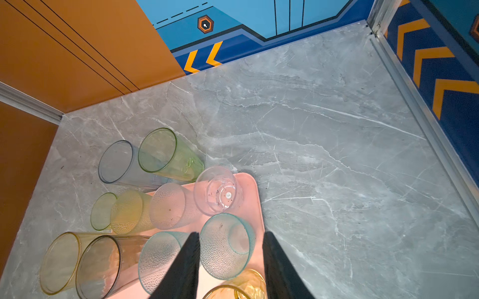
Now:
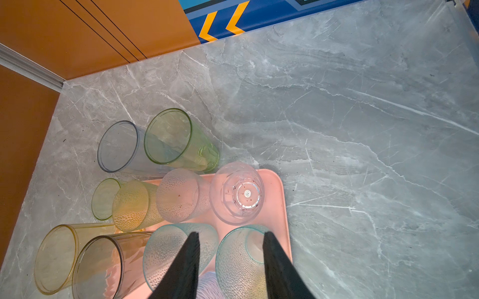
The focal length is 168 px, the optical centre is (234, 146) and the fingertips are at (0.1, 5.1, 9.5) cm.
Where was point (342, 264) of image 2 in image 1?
[308, 245]
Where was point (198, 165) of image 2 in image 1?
[184, 173]
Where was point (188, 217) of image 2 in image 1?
[178, 225]
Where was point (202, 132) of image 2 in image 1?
[188, 147]
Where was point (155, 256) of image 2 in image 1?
[149, 263]
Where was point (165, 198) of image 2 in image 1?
[157, 211]
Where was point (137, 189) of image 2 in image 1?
[132, 198]
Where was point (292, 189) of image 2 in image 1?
[265, 187]
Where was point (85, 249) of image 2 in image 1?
[87, 250]
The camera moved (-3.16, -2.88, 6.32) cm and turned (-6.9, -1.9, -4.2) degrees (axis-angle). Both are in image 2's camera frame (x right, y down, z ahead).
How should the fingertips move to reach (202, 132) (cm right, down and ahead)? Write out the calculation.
Match in image 1: (188, 147)
Lens distortion: small
Corrected for the turn = (188, 147) rotated by (6.9, 1.9, 4.2) degrees = (194, 124)
Shift in x = 194 - 202 = -8 px, too small to triangulate
Estimated depth ~ 28.0 cm
Right of the camera ~ -5.3 cm
Down from the camera ~ -2.1 cm
Offset = (right, down, depth) - fingertips = (-5.3, -2.1, 28.0) - (0.1, 5.1, 9.5) = (-5.4, -7.2, 18.5) cm
Between the fingers? no
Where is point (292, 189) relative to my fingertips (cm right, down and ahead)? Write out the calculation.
Match in image 1: (265, 187)
Lens distortion: small
Corrected for the turn = (265, 187) rotated by (6.9, 1.9, 4.2) degrees = (268, 169)
Shift in x = 268 - 292 = -24 px
Pixels from centre = 268 - 234 = 34 px
Depth = (focal length * move right - pixels from centre * move ahead) / shift = (168 * (-3.16) - 34 * 6.32) / (-24) = (-530.88 - 214.88) / (-24) = -745.76 / (-24) = 31.1 cm
Right of the camera ~ 10.7 cm
Down from the camera ~ 7.5 cm
Offset = (right, down, depth) - fingertips = (10.7, 7.5, 31.1) - (0.1, 5.1, 9.5) = (10.6, 2.4, 21.6) cm
Between the fingers? no
